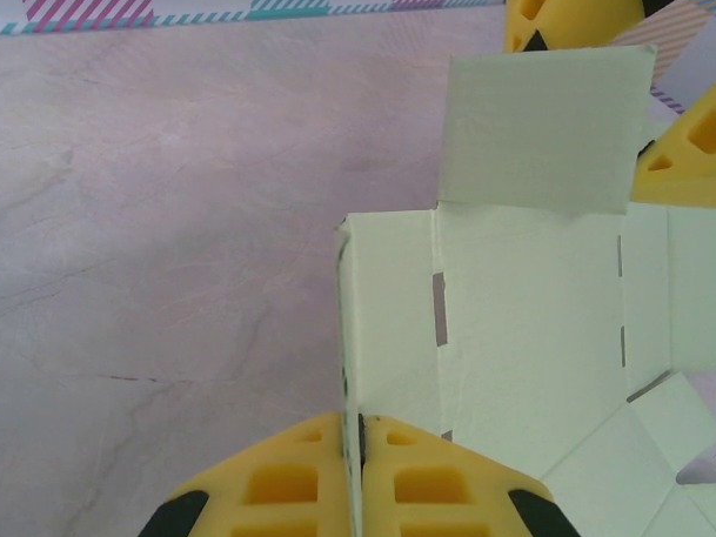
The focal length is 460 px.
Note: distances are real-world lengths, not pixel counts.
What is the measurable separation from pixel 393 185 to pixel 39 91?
221mm

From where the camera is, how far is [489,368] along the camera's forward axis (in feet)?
0.463

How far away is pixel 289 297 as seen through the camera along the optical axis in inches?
8.99

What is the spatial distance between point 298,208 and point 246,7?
0.254 m

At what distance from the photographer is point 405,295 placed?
0.110 metres

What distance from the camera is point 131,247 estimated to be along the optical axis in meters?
0.222

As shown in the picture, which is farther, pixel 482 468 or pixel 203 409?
pixel 203 409

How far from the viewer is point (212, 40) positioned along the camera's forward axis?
351mm

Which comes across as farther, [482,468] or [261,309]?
[261,309]

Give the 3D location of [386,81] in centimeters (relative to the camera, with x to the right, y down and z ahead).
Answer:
(2.3, -15.5, 38.1)

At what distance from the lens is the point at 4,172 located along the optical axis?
229 millimetres

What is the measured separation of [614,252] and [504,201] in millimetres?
124

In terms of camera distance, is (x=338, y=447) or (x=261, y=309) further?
(x=261, y=309)

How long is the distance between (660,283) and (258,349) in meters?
0.208

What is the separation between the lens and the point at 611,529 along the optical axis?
0.179m

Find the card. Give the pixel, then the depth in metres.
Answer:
(526, 326), 0.156 metres

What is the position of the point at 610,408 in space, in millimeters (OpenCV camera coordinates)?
(112, 62, 204)

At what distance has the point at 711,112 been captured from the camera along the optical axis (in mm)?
124
